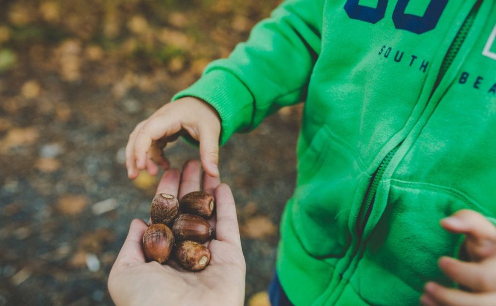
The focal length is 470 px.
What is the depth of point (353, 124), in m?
0.294
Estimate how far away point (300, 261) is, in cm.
33.8
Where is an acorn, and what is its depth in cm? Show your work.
Pixel: (192, 228)
Edges: (172, 225), (214, 232)
Size in pixels = sqrt((214 - 172)^2 + (232 - 225)^2) = 43 px
Real size: about 3.0 cm
Distance = focal length * real size / size in pixels = 470 * 3.0 / 43 = 32.8 cm
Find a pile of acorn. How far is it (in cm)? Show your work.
Pixel: (181, 229)
Edges: (164, 262), (192, 192)
Size in pixels = sqrt((192 - 164)^2 + (262 - 192)^2) = 75 px
Real size: about 5.2 cm
Distance = focal length * real size / size in pixels = 470 * 5.2 / 75 = 32.6 cm
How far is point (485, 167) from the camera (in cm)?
25.0
